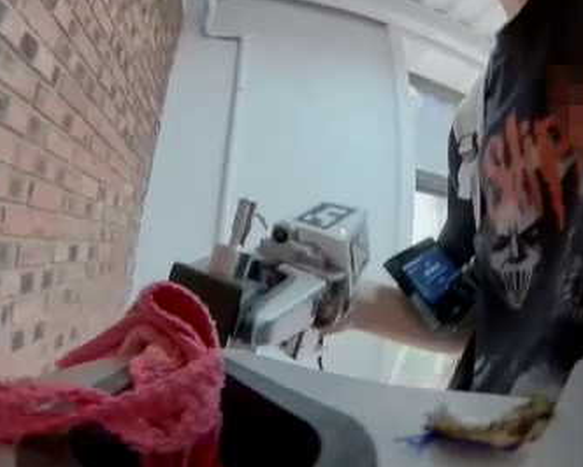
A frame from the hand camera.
Measured from the camera, the surface at (399, 79) is 5.0 ft away.
The surface at (381, 362) lies at roughly 4.6 ft from the camera.
The straight-line distance between the surface at (280, 2) and the surface at (25, 137) is 5.8 ft.
From the lens, the surface at (86, 304) is about 2.1 ft away.
Along the camera's viewing axis, the surface at (259, 136) is 4.2 ft out.
Comparing the surface at (25, 137) and the surface at (255, 79), the more distant object is the surface at (255, 79).
The surface at (280, 2) appears at a camera distance of 4.6 ft.
Measured point to point, the surface at (86, 304) and the surface at (399, 79) are 6.5 ft apart.
